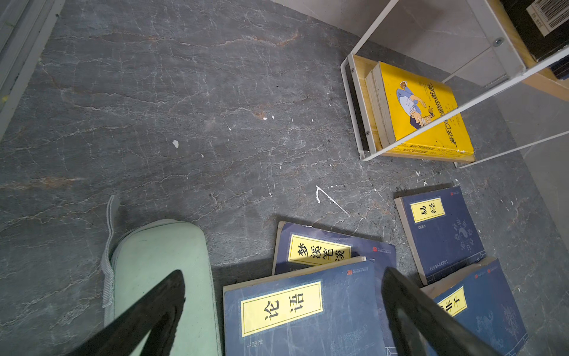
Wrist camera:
1. If you scatter-plot the objects' pixel coordinates on matplotlib's default y-up axes without inverting them, which of the labelled navy book located at (473, 293) or the yellow book located at (412, 99) is plotted lower?
the yellow book
2. In a left-right flipped copy of this image, is the yellow book located at (412, 99) to the right or left of the gripper?
left
